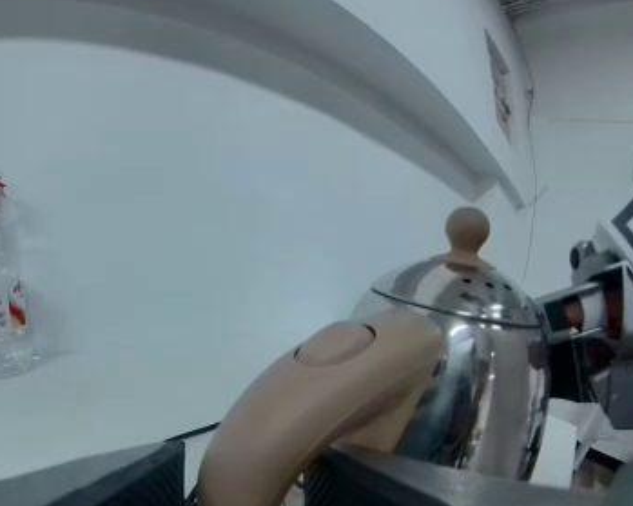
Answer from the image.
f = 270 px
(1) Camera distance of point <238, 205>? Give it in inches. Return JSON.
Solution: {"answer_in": 21.3}
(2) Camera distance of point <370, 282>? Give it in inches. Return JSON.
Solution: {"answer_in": 33.6}
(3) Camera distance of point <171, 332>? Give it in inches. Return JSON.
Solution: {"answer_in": 17.9}
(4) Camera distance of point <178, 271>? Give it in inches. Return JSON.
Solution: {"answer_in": 18.2}
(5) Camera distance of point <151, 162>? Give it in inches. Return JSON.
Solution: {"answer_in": 16.6}
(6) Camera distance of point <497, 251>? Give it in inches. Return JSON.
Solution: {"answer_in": 61.2}
